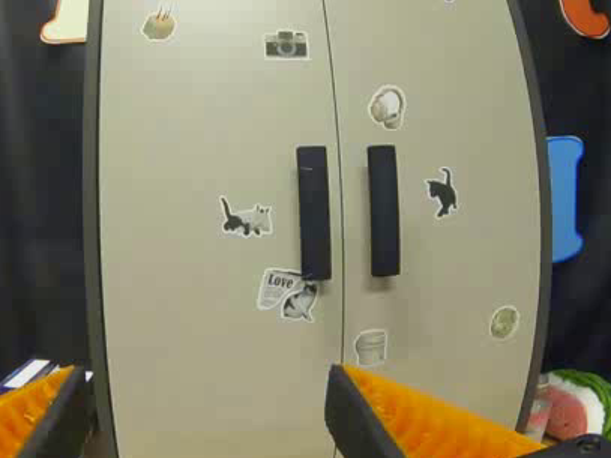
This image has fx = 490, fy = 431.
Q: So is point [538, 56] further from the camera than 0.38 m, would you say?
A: Yes.
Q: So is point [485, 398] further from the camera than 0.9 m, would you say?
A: No.
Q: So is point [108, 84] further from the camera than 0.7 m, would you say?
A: No.
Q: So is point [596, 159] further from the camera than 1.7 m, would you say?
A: No.
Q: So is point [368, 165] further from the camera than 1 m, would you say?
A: No.
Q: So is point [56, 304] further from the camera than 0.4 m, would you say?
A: Yes.
